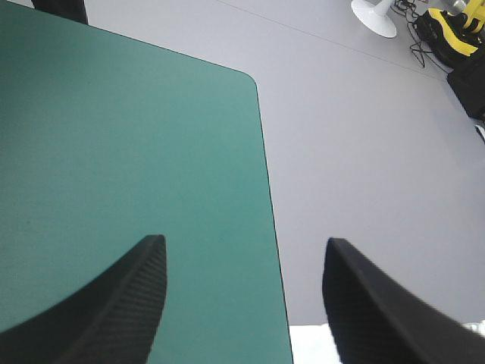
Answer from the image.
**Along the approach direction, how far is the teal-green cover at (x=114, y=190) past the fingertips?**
Roughly 36.3 cm ahead of the tips.

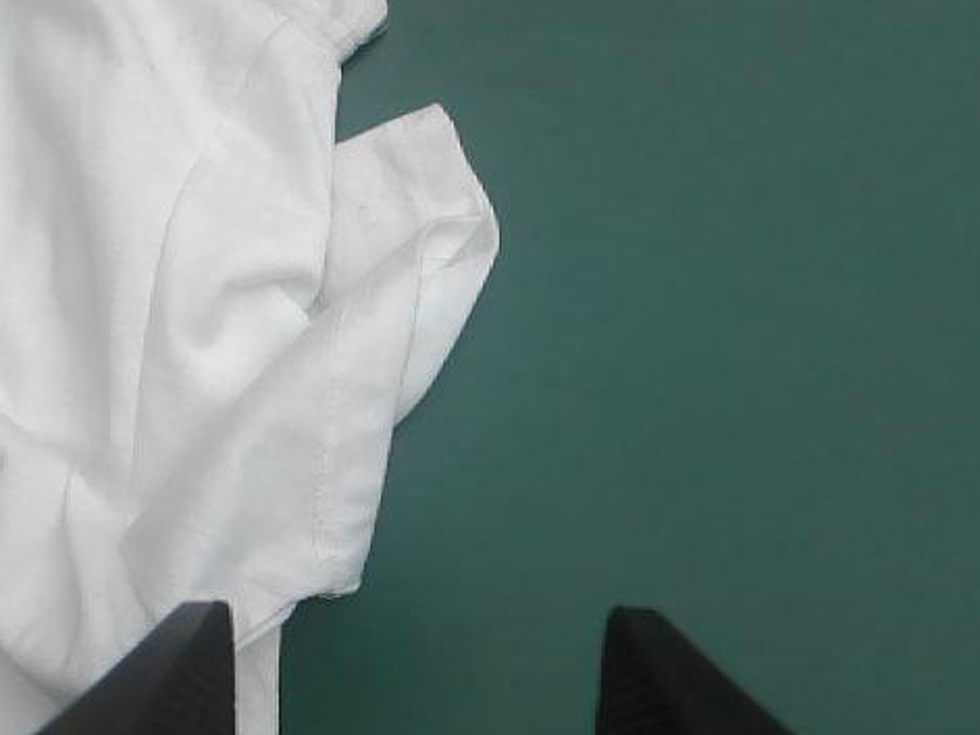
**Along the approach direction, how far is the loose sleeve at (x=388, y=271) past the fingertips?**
Roughly 19.0 cm ahead of the tips.

